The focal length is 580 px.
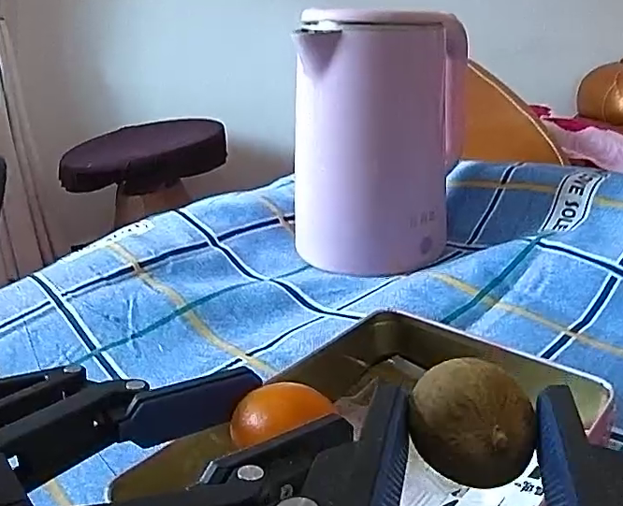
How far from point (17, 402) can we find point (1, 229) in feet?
6.654

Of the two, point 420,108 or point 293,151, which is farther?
point 293,151

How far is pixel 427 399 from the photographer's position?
0.111 m

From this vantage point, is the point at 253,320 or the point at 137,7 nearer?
the point at 253,320

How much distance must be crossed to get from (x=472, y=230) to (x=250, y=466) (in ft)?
1.369

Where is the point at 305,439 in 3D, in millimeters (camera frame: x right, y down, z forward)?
(-3, 54, 162)

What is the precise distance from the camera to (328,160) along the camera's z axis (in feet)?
1.490

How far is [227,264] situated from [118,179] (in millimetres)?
1411

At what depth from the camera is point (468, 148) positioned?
1.156 metres

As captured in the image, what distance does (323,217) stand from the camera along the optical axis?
47.8 cm

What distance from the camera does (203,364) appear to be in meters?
0.377

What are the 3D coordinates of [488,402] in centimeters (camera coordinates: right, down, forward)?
(3.4, 2.9, 10.5)

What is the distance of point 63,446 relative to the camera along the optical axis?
0.524 feet

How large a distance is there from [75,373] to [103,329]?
0.231 metres

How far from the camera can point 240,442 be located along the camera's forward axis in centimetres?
18.8

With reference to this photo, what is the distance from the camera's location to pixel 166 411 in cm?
18.3

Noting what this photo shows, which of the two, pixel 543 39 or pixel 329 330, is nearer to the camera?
pixel 329 330
